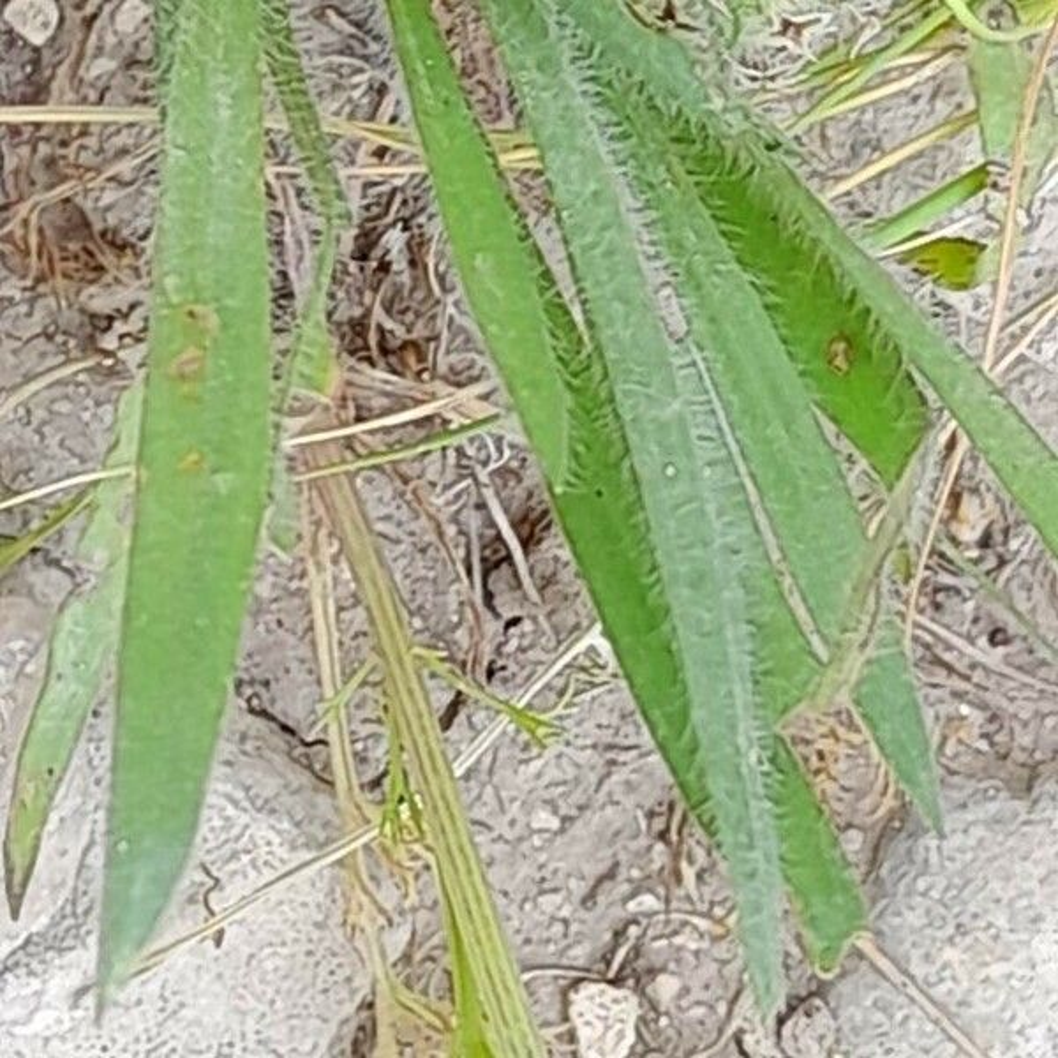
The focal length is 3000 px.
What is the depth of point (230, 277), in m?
0.220
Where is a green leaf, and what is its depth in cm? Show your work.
Pixel: (815, 870)
Edges: (783, 746), (840, 961)
Apparent size = √((840 − 783)² + (961 − 746)²) = 222 px
True size ≈ 1.8 cm
Distance from the camera = focal length × true size ÷ apparent size = 3000 × 1.8 ÷ 222 = 24.3 cm
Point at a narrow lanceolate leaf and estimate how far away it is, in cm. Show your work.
Pixel: (773, 381)
Edges: (588, 43), (931, 815)
Apparent size = √((931 − 588)² + (815 − 43)²) = 845 px
True size ≈ 6.8 cm
Distance from the camera = focal length × true size ÷ apparent size = 3000 × 6.8 ÷ 845 = 24.1 cm
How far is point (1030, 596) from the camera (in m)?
0.294
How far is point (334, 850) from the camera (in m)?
0.276
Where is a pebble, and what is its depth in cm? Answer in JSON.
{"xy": [603, 1020], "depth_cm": 28.8}
